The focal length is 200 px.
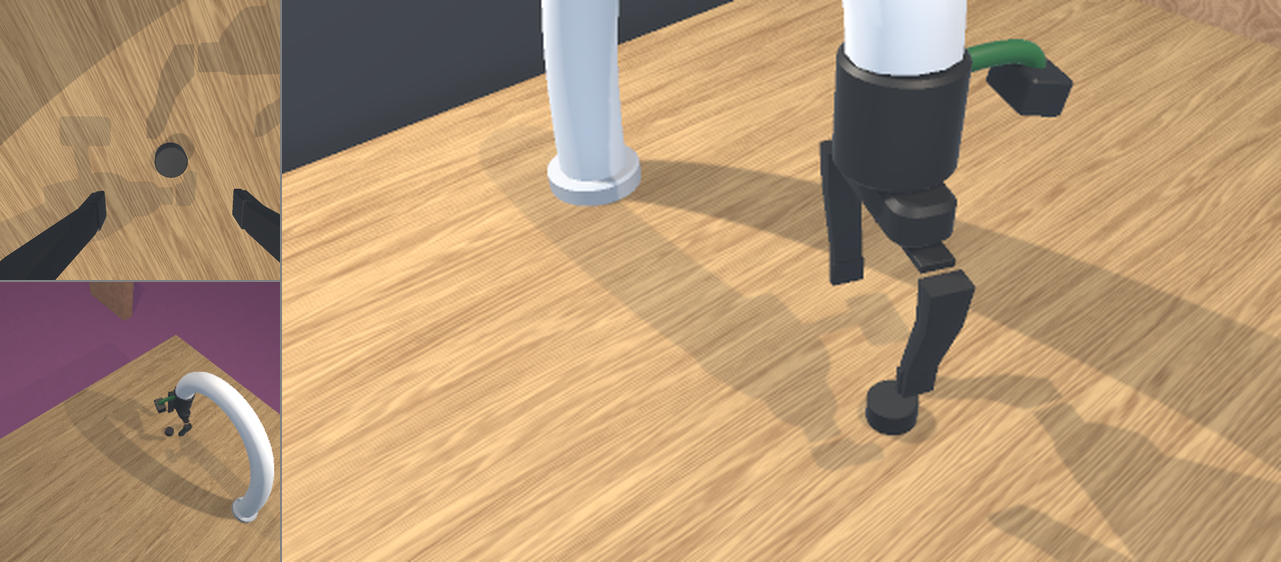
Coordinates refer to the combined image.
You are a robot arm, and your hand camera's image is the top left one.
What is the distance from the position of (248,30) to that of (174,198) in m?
0.212

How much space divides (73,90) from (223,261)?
0.299 metres

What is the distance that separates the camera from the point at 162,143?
0.795 feet

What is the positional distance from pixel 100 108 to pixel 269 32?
0.667ft

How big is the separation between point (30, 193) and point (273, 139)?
1.021 ft

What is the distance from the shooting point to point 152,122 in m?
0.238

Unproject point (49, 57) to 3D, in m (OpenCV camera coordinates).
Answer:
(-0.099, -0.091, 0.233)

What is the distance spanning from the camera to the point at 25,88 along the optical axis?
0.243 meters

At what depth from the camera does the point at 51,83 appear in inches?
9.40

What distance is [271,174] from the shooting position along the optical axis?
0.238 m

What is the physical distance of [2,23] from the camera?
229 millimetres

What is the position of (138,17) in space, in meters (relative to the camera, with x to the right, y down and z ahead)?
(-0.001, -0.130, 0.214)

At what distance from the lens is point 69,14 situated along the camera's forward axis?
0.221m

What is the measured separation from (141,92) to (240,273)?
0.930 feet

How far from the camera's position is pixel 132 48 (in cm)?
22.2

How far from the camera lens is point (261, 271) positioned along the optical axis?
0.270 metres

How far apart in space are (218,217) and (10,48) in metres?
0.319

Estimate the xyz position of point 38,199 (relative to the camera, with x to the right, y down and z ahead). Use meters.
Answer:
(-0.132, 0.078, 0.275)
